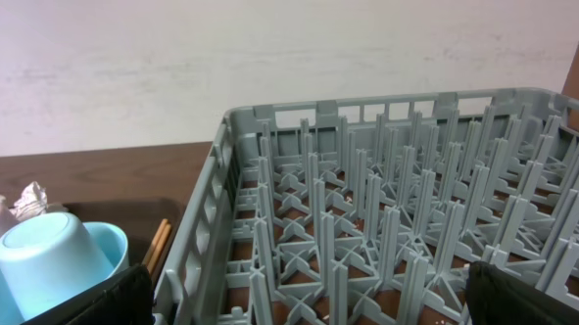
Input: What is the Euclidean distance from the gripper fingertips to the grey rack @ (x=350, y=205), in centimeters?
Output: 30.5
Input: Robot, how far forward along the tool axis is the brown tray @ (x=136, y=214) from your fingertips, in centimeters?
Output: 28.1
Input: Must the end effector translate rightward to align with the brown tray @ (x=136, y=214)?
Output: No.
